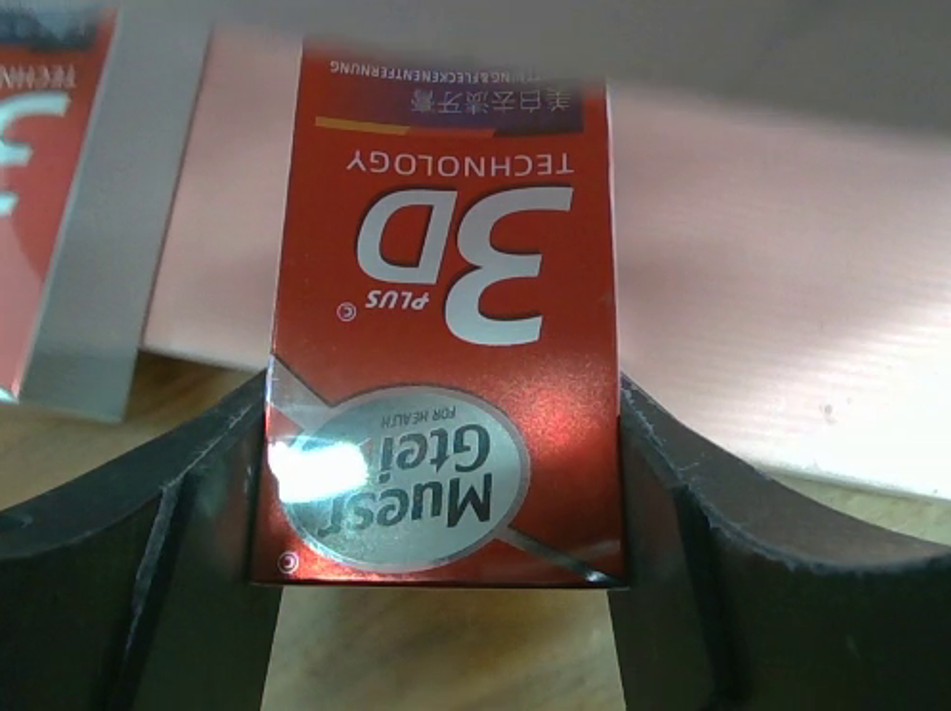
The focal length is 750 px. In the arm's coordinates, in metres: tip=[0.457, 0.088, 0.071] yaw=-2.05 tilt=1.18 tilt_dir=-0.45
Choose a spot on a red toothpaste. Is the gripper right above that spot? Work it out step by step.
Red toothpaste: at (442, 409)
Where the gripper would land: (449, 381)
Error right in the picture ≈ 0.003 m
Error up in the picture ≈ -0.010 m
Picture right, in the arm's axes = (cos(yaw), sin(yaw)) = (cos(-2.05), sin(-2.05)) = (-0.461, -0.887)
Picture up, in the arm's axes = (-sin(yaw), cos(yaw)) = (0.887, -0.461)
Move = error right × picture right + error up × picture up = 0.003 × (-0.461, -0.887) + (-0.010) × (0.887, -0.461) = (-0.010, 0.002) m
New position = tip + move = (0.457, 0.088) + (-0.010, 0.002) = (0.447, 0.090) m
Length of the move = √((-0.010)² + 0.002²) = 0.010 m
Lined up (within 0.02 m)? 0.010 < 0.02, so yes
